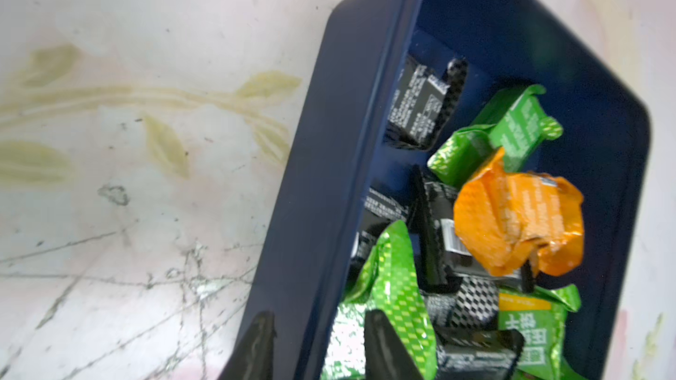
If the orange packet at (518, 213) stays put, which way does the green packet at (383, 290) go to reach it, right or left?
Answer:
right
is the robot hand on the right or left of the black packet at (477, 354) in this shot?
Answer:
left
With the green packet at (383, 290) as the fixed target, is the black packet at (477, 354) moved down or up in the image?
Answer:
up
